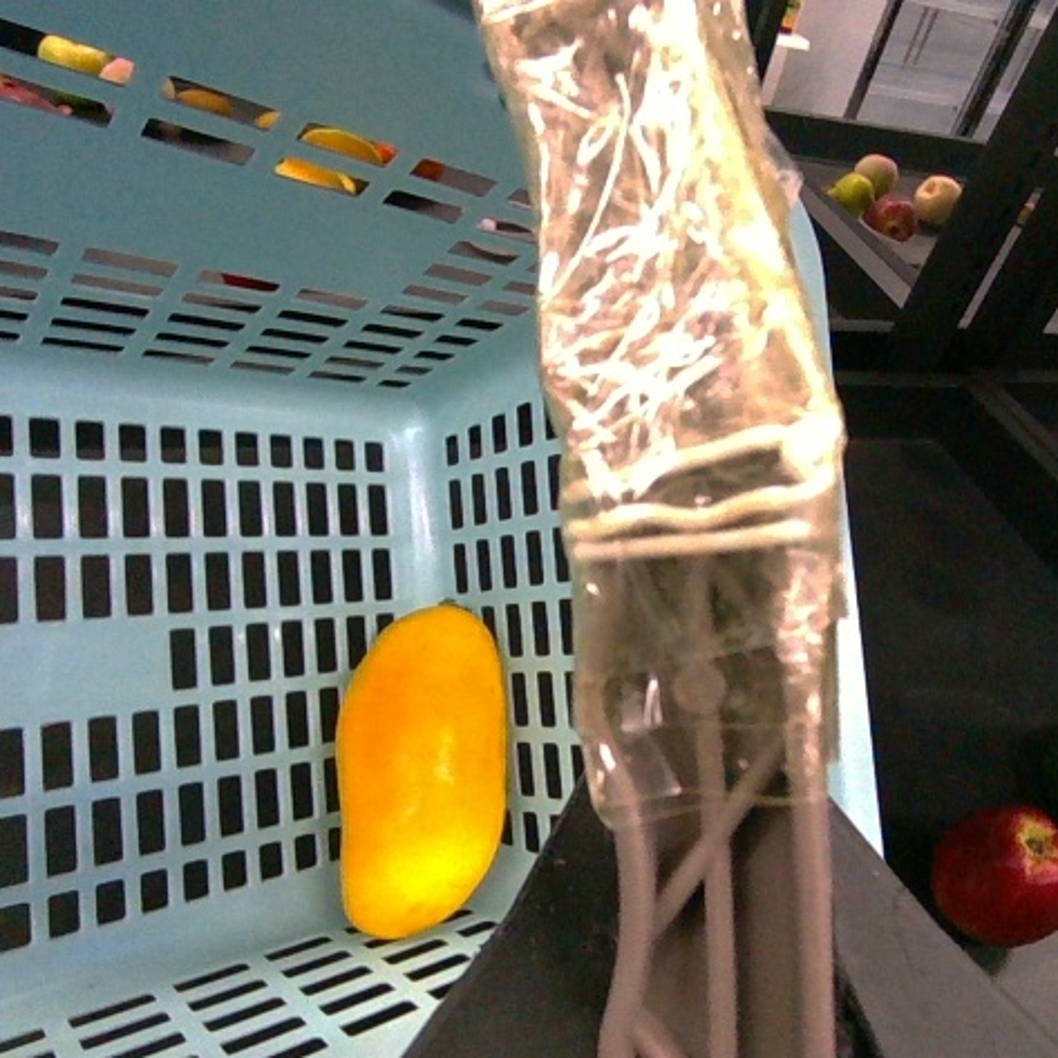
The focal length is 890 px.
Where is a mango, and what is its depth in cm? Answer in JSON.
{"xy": [421, 772], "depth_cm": 29.6}
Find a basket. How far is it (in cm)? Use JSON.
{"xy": [106, 560], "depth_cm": 30.2}
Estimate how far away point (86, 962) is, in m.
0.282
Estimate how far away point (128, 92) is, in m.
0.172
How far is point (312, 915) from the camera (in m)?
0.322
